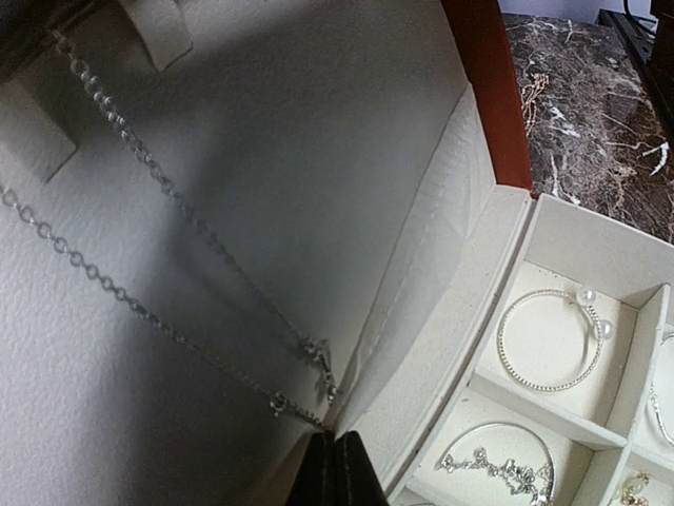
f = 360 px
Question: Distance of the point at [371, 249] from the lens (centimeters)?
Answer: 9.9

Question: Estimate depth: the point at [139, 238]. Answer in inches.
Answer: 2.3

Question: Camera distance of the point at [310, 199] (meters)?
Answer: 0.084

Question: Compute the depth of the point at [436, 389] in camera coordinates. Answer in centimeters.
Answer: 10.9

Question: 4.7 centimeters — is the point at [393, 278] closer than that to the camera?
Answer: No

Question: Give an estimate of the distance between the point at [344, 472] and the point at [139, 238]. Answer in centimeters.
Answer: 6.5

